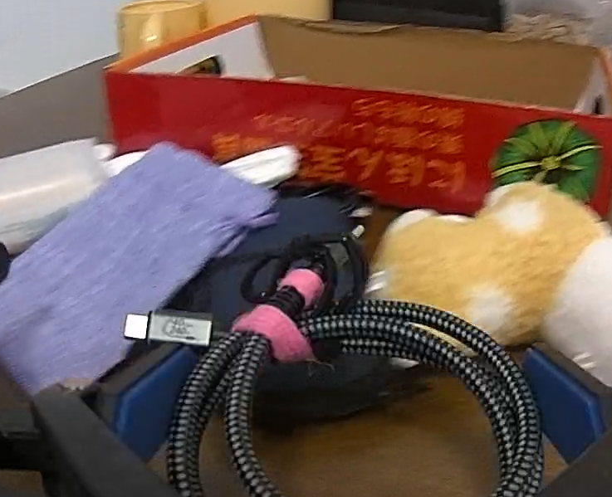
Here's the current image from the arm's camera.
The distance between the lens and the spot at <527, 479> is 109 mm.
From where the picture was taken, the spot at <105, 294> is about 267 mm away.
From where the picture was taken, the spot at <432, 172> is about 336 mm away.
